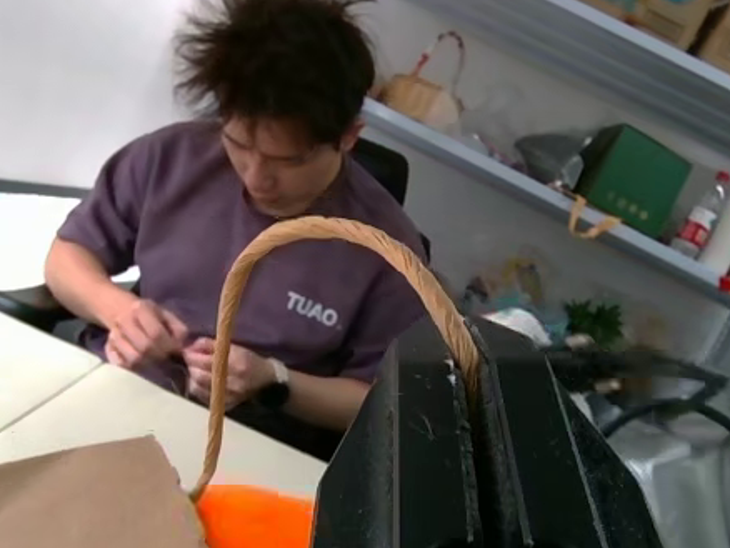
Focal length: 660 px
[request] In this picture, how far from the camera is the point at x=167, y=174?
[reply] It's about 93 centimetres away.
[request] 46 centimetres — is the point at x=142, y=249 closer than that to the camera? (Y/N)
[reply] N
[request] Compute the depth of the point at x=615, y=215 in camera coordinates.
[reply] It's 145 centimetres away.
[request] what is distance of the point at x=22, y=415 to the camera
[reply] Its depth is about 52 centimetres.
